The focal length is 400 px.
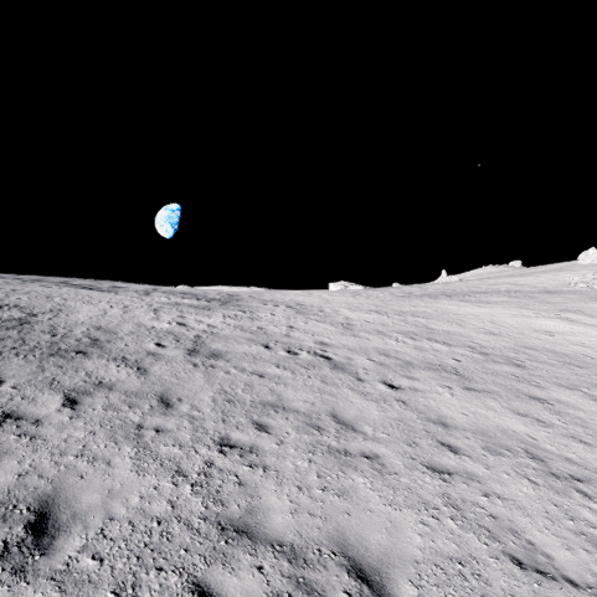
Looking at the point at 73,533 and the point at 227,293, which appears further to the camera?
the point at 227,293

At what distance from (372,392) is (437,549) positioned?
5634 mm

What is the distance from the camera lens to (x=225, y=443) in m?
7.58

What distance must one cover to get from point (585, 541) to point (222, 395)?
763 centimetres

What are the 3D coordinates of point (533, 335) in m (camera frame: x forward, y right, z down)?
(18.27, 11.08, 1.82)

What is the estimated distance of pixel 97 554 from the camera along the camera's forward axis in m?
4.74

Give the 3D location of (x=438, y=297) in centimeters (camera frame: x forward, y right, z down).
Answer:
(3045, 1090, 1)

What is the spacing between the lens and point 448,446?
829cm

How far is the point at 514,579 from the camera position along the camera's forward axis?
499 cm

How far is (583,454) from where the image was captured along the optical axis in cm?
837

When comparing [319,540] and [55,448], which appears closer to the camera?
[319,540]

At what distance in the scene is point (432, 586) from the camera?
15.6 feet

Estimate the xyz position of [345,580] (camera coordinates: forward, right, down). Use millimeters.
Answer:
(4733, 585, 3495)

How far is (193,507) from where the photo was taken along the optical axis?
5762 mm

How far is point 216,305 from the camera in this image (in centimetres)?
2447

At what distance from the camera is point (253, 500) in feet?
19.8

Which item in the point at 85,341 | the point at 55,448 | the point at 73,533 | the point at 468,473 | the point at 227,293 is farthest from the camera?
the point at 227,293

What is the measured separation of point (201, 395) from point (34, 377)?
408 centimetres

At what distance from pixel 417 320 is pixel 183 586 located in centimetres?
1883

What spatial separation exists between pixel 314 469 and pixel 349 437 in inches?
61.7

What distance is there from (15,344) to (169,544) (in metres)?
10.3

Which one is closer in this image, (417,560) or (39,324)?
(417,560)

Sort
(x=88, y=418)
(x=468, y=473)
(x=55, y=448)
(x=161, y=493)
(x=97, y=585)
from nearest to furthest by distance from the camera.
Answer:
(x=97, y=585)
(x=161, y=493)
(x=55, y=448)
(x=468, y=473)
(x=88, y=418)
